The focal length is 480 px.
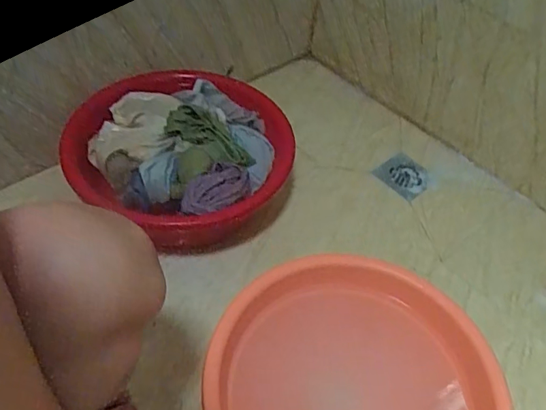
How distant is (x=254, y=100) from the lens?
3.004 feet

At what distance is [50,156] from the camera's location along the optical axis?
0.809 metres

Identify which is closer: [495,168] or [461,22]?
[461,22]

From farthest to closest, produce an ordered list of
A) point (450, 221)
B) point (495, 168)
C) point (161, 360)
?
1. point (495, 168)
2. point (450, 221)
3. point (161, 360)

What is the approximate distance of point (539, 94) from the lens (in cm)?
87.7

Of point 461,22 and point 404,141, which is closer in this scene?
point 461,22

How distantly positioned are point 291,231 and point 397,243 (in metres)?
0.191

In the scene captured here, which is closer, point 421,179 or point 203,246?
point 203,246

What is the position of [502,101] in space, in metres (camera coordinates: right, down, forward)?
(0.448, -0.203, 0.937)

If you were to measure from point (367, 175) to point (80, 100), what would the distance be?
56.0 cm

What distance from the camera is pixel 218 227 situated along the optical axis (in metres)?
0.720

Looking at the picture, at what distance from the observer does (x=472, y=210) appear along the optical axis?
957 mm

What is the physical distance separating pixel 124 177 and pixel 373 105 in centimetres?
63.0

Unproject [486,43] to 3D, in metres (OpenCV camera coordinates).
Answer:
(0.379, -0.286, 0.850)

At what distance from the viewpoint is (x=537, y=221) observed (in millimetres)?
918

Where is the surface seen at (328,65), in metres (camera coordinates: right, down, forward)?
(0.146, -0.367, 1.256)

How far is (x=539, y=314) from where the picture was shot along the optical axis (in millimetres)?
772

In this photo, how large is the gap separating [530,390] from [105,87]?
2.778 ft

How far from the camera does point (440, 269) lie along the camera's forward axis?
82.8cm

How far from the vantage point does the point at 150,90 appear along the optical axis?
2.952 feet

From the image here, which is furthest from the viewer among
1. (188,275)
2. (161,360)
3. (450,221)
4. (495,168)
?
(495,168)

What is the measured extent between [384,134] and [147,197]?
582 millimetres

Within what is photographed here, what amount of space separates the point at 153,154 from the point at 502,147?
71.4 cm
